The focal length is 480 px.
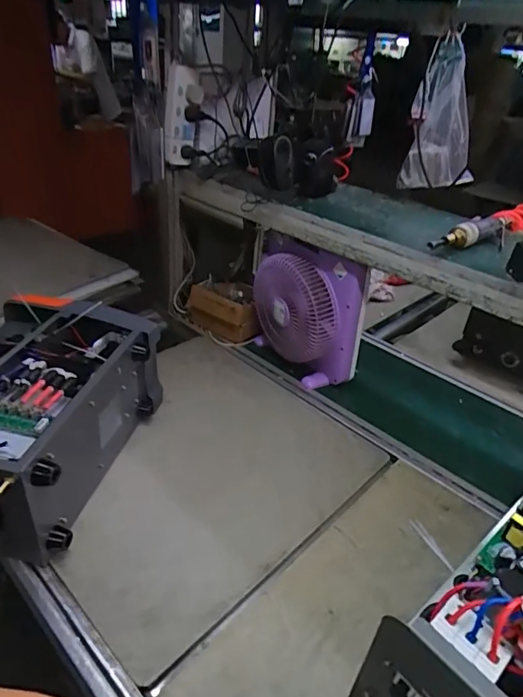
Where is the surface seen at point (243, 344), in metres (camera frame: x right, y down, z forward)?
(-0.048, -0.011, 1.259)

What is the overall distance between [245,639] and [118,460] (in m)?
0.387

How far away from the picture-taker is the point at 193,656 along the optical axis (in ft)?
2.057

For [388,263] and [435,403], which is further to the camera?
[435,403]

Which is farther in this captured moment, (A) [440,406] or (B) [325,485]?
(A) [440,406]

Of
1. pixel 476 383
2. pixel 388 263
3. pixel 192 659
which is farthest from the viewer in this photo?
pixel 476 383

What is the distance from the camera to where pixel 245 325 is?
49.98 inches

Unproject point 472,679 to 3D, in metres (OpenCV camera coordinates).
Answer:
(0.149, 0.233, 0.335)

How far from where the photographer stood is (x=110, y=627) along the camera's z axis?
65.4cm

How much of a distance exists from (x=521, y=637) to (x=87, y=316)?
2.704 feet

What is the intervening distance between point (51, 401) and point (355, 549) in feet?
1.771

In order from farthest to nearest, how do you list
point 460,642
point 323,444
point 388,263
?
point 323,444, point 388,263, point 460,642

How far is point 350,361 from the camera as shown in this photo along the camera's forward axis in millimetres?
1117

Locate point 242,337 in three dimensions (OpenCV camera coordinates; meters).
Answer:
(-0.050, -0.029, 1.264)

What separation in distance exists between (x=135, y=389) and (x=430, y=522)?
596 mm

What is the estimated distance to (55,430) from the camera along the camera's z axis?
27.17 inches

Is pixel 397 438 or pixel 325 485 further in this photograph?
pixel 397 438

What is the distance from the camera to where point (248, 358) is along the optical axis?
1.228m

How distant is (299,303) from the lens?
3.735 ft

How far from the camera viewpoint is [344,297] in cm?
101.8

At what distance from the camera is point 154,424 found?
969 mm

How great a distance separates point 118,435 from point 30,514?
24.0 centimetres

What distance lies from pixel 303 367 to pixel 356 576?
527 millimetres
